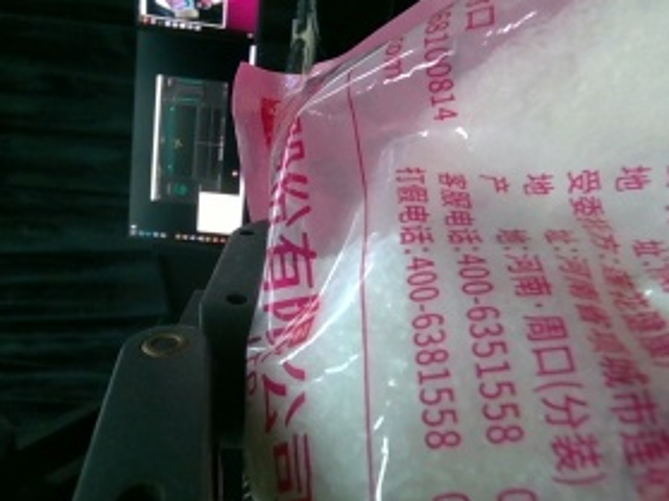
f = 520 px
true distance pixel (212, 128) to pixel (579, 466) (centimeters) = 177
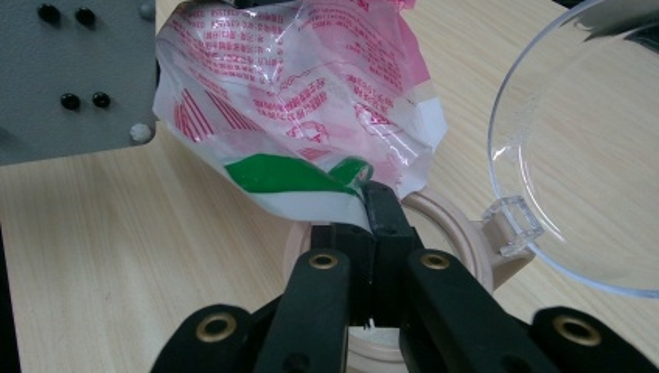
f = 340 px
true distance the lid at (575, 156) to pixel (484, 17) (centimeters) = 21
